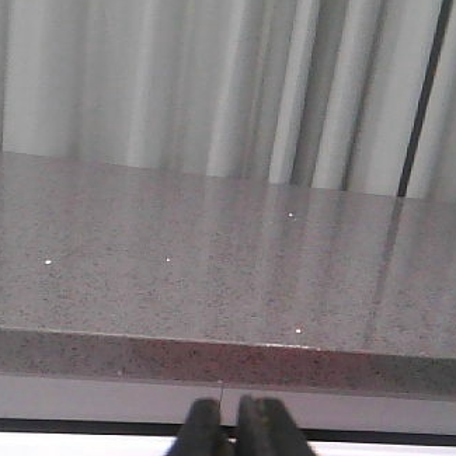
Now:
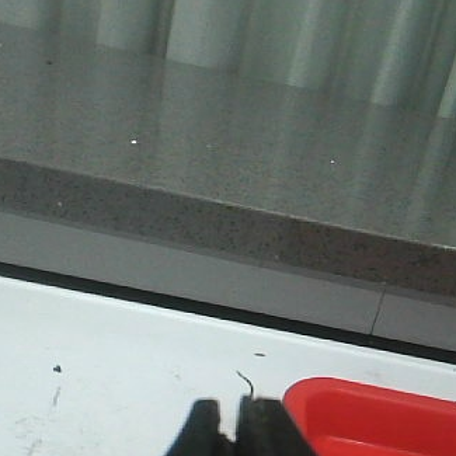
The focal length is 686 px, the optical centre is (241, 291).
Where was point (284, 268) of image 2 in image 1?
[128, 381]
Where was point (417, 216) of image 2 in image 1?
[244, 313]
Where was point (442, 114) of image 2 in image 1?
[272, 180]
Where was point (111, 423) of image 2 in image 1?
out of view
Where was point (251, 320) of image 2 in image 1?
[105, 430]
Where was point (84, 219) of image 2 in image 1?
out of view
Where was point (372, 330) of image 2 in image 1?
hidden
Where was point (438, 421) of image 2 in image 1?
out of view
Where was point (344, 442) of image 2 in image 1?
out of view
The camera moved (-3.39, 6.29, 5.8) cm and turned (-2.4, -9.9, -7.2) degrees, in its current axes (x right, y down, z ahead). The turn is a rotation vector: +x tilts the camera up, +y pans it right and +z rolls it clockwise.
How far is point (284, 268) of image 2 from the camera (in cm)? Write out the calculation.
Match in image 1: (128, 381)
Lens distortion: small
Without the rotation = (128, 381) rotated by (2.4, 9.9, 7.2) degrees = (239, 344)
Parallax in y = 344 - 268 = 76 px
Pixels from centre = 344 - 291 = 53 px
Depth = (focal length * move down - pixels from centre * move ahead) / parallax = (686 * 6.29 - 53 * 5.8) / 76 = (4314.94 - 307.4) / 76 = 4007.54 / 76 = 52.7 cm
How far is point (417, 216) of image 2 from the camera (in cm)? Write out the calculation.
Match in image 1: (244, 313)
Lens distortion: small
Without the rotation = (244, 313) rotated by (2.4, 9.9, 7.2) degrees = (362, 292)
Parallax in y = 292 - 216 = 76 px
Pixels from centre = 292 - 291 = 1 px
Depth = (focal length * move down - pixels from centre * move ahead) / parallax = (686 * 6.29 - 1 * 5.8) / 76 = (4314.94 - 5.8) / 76 = 4309.14 / 76 = 56.7 cm
